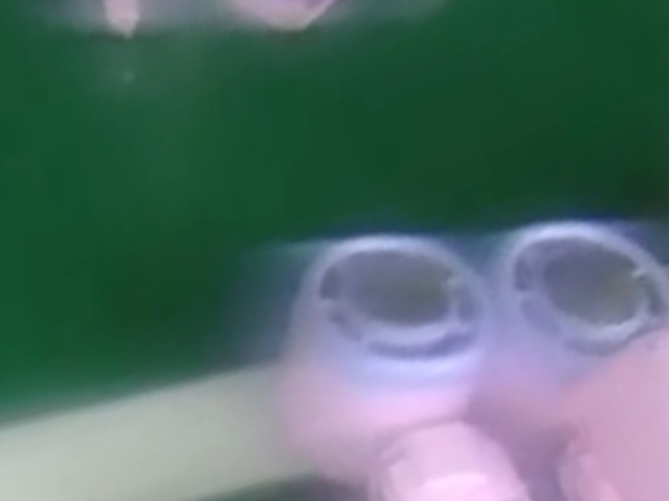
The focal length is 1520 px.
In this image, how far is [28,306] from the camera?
894 mm

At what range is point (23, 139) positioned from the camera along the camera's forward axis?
34.24 inches

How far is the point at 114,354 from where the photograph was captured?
2.916 ft

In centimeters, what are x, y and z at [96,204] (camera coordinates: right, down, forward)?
(-13.8, -2.7, 88.1)

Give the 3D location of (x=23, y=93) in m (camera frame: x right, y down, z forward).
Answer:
(-0.177, -0.090, 0.859)

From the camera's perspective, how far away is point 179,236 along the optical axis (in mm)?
879

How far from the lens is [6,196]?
0.881 metres

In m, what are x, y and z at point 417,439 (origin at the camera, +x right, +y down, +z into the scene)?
(0.022, 0.052, 0.433)

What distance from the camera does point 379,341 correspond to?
437mm

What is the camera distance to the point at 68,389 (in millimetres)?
898

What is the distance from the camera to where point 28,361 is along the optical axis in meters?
0.899

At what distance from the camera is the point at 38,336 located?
89.7cm
